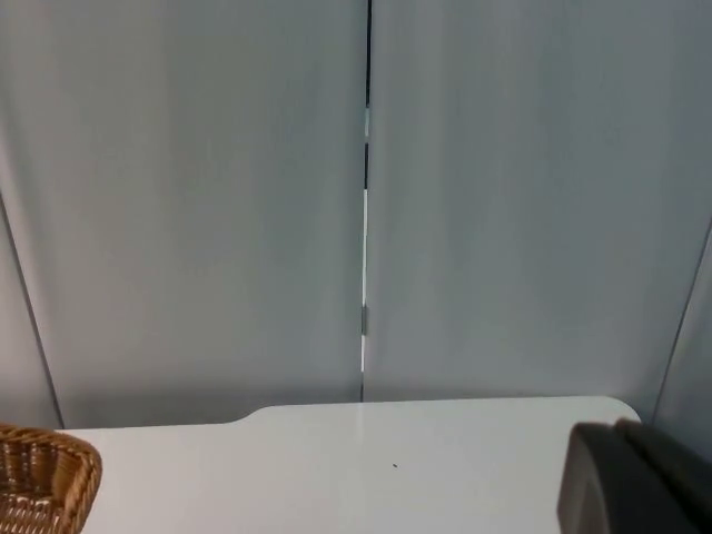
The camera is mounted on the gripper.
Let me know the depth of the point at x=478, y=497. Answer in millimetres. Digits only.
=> 767
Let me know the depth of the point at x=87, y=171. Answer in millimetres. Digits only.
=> 741
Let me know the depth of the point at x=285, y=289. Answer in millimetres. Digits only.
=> 828
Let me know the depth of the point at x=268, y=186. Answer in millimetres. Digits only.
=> 750
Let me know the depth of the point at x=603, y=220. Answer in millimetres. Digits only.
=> 778
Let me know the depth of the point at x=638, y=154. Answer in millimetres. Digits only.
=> 735
